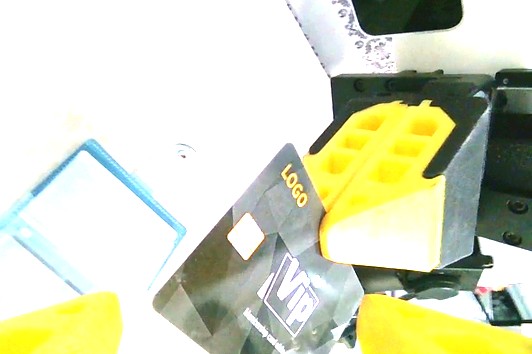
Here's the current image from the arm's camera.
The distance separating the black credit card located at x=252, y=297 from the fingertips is 0.5 cm.
